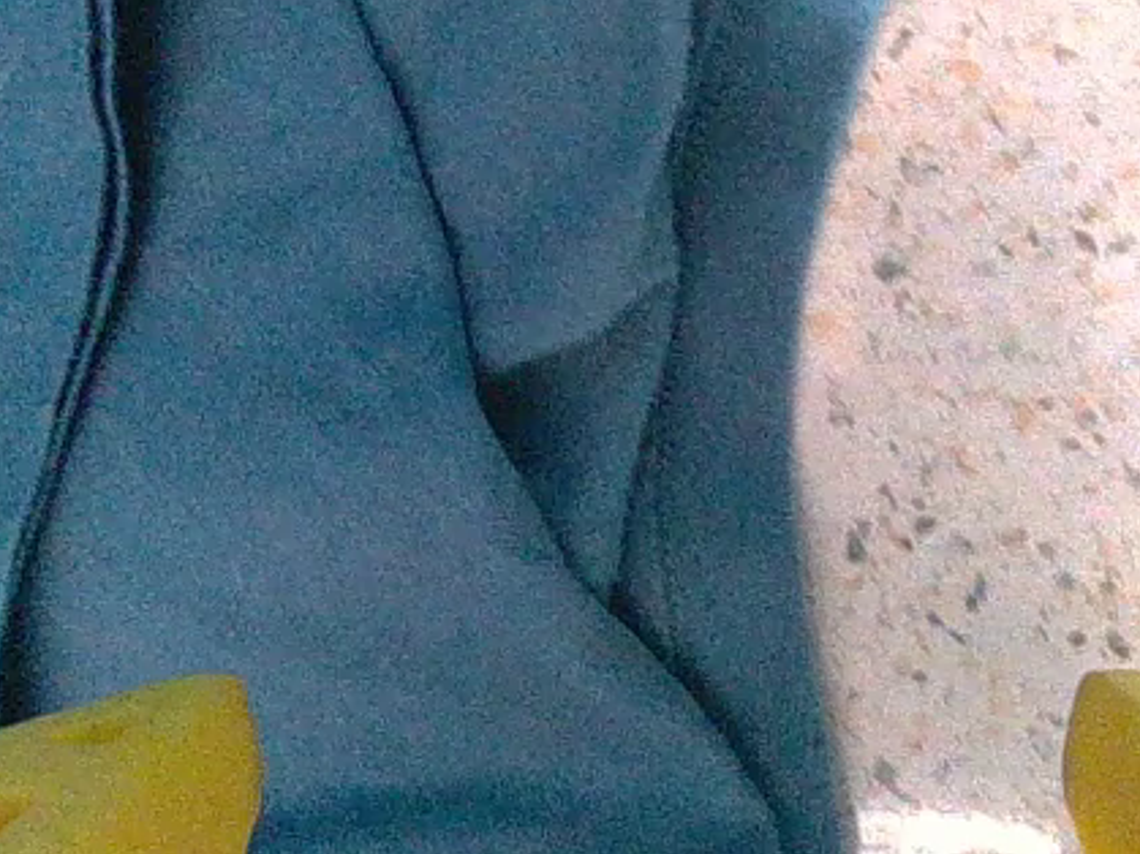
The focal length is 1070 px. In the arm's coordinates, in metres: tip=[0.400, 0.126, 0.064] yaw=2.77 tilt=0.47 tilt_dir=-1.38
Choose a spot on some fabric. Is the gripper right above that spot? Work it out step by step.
Fabric: pixel (297, 169)
Spot straight below the gripper: (759, 566)
Gap right in the image ≈ -0.064 m
Gap up in the image ≈ 0.054 m
Image right, in the arm's axes = (cos(yaw), sin(yaw)) = (cos(2.77), sin(2.77)) = (-0.932, 0.363)
Image up, in the arm's axes = (-sin(yaw), cos(yaw)) = (-0.363, -0.932)
Move = gap right · image right + gap up · image up = -0.064 · (-0.932, 0.363) + 0.054 · (-0.363, -0.932) = (0.040, -0.074) m
Goal = tip + move = (0.400, 0.126) + (0.040, -0.074) = (0.440, 0.052) m
Distance to move = √(0.040² + (-0.074)²) = 0.084 m
Lined up (within 0.02 m)? 0.084 ≥ 0.02, so no
